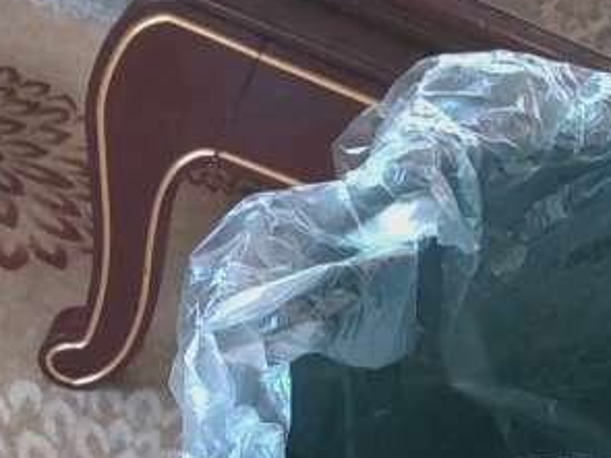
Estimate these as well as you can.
the surface at x=11, y=206 depth estimate = 101.1 cm
3D distance between the surface at x=150, y=365 and the surface at x=50, y=324 = 11.9 cm
the surface at x=96, y=272 distance to camera = 74.1 cm
more remote of the surface at x=32, y=34 and the surface at x=193, y=233 = The surface at x=32, y=34
Distance (the surface at x=71, y=88, the surface at x=193, y=233) = 39.1 cm
estimated depth of the surface at x=50, y=324 = 86.9 cm
the surface at x=71, y=88 depth estimate = 134.1 cm
